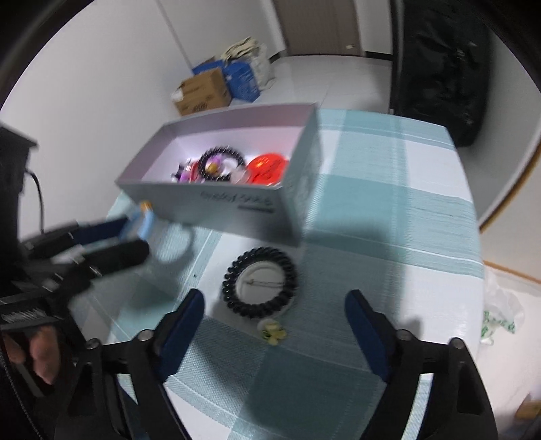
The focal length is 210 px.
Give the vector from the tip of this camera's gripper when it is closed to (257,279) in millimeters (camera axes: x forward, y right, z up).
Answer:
(12, -14, 6)

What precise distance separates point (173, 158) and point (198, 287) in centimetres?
16.8

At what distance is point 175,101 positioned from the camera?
0.84 meters

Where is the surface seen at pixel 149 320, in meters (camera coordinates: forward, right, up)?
(0.145, -0.109, -0.074)

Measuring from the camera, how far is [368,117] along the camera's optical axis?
211 millimetres

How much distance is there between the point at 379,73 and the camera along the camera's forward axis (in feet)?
3.79

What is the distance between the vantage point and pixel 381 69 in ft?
3.94

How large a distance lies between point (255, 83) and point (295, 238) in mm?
1402

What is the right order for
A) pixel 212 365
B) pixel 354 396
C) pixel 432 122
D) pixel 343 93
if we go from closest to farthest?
pixel 354 396 → pixel 212 365 → pixel 432 122 → pixel 343 93

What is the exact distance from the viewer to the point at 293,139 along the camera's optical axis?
17.6cm

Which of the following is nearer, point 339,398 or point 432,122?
point 339,398

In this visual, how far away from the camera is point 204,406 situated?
10.2cm

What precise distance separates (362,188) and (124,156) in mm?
1071

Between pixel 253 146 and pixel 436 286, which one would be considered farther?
pixel 253 146

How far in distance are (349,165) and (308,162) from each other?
2.47 inches

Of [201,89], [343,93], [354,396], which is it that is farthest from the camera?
[343,93]

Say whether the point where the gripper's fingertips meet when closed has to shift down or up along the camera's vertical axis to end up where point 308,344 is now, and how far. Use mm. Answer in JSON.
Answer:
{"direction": "down", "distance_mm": 30}

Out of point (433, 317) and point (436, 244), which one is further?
point (436, 244)

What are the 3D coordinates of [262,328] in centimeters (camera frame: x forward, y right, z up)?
(11.9, -0.8, -5.7)

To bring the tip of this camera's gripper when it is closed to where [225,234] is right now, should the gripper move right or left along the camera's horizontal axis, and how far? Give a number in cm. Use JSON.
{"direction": "left", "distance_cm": 4.3}

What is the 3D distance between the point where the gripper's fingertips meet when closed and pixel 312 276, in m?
0.03

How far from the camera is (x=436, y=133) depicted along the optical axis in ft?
0.57

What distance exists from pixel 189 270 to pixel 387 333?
0.15 m

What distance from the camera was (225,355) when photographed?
120 mm

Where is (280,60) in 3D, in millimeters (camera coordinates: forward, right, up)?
(1675, 49, 1896)

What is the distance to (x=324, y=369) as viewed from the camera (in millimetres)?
103

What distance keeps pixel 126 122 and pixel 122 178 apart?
922mm
